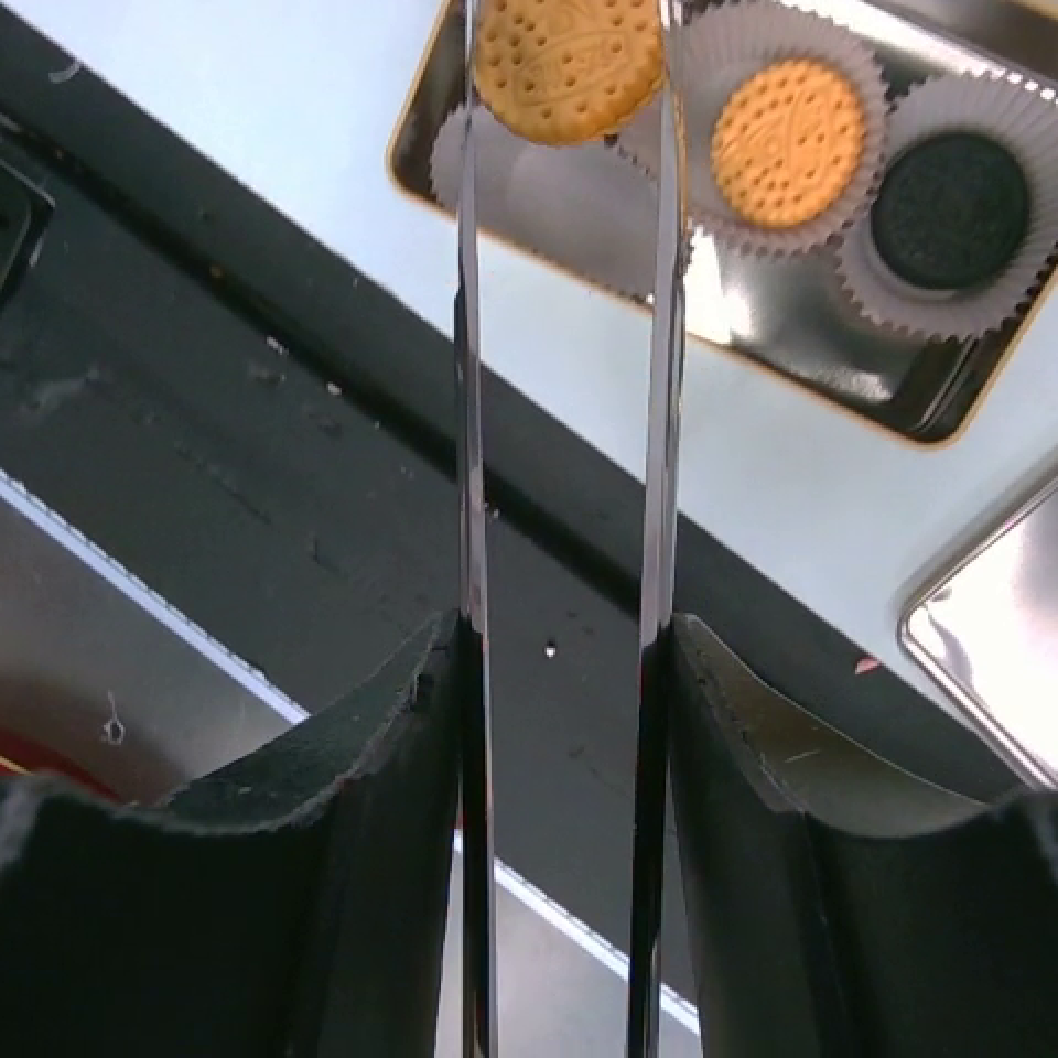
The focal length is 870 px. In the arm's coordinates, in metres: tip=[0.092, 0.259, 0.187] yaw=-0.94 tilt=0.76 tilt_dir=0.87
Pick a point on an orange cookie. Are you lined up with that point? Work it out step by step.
Orange cookie: at (567, 67)
Where the gripper would land if lowered straight down: (678, 510)
Gap right in the image ~ -0.013 m
Gap up in the image ~ 0.115 m
Image right, in the arm's axes = (cos(yaw), sin(yaw)) = (cos(-0.94), sin(-0.94)) = (0.590, -0.808)
Image up, in the arm's axes = (-sin(yaw), cos(yaw)) = (0.808, 0.590)
Move = gap right * image right + gap up * image up = -0.013 * (0.590, -0.808) + 0.115 * (0.808, 0.590) = (0.085, 0.078) m
New position = tip + move = (0.092, 0.259) + (0.085, 0.078) = (0.177, 0.337) m
Distance to move = sqrt(0.085**2 + 0.078**2) = 0.115 m
Lined up (within 0.02 m)? 0.115 >= 0.02, so no
